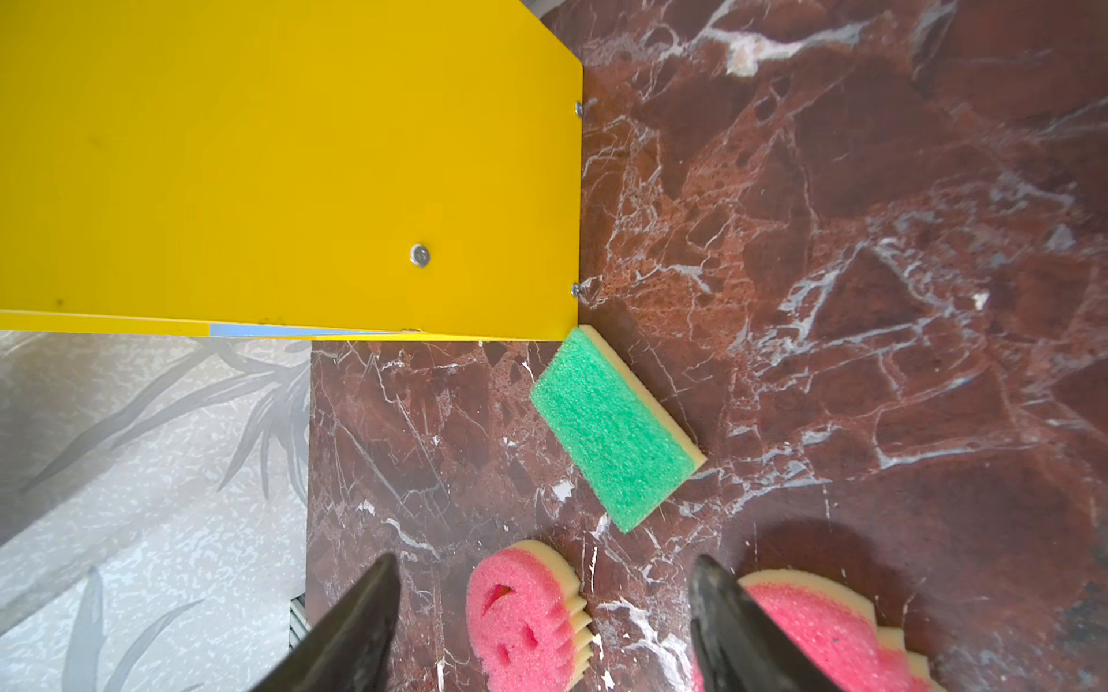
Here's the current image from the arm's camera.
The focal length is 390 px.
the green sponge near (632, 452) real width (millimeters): 70
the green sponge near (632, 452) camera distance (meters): 0.25
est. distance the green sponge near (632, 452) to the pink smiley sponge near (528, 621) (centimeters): 14
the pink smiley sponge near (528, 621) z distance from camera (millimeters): 279
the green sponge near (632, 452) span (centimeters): 11
